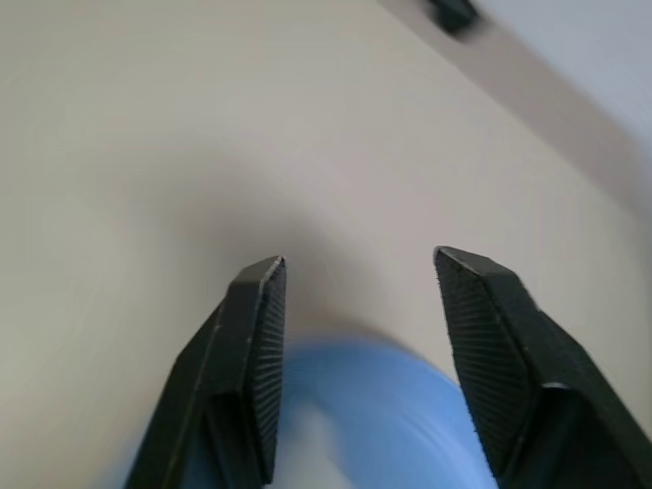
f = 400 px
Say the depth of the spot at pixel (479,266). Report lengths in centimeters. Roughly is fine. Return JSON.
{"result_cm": 8}
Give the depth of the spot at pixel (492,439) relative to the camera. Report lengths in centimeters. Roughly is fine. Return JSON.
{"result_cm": 7}
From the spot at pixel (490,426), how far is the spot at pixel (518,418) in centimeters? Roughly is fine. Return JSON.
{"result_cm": 1}
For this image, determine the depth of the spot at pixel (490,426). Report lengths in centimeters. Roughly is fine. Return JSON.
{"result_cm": 7}
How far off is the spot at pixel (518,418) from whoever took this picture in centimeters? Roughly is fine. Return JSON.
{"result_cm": 6}
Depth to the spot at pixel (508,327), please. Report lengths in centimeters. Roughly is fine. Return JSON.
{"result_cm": 6}
